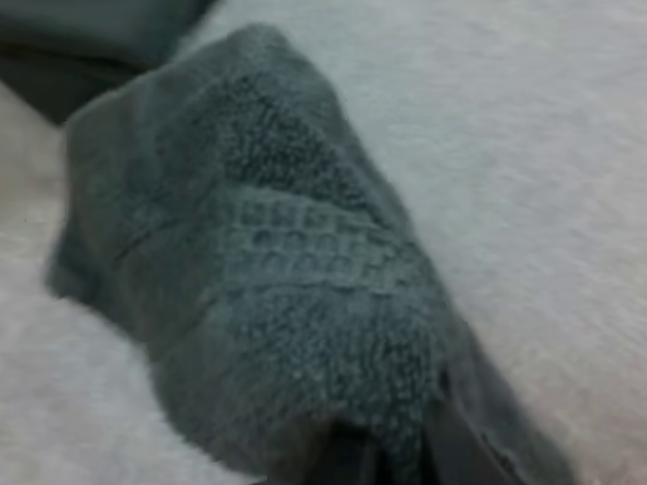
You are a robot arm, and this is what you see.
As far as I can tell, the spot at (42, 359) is 36.8 cm from the camera.
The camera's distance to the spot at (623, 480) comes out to 33.1 cm.
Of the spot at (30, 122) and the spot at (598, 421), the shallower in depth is the spot at (598, 421).
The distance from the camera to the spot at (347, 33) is 43.3 cm.
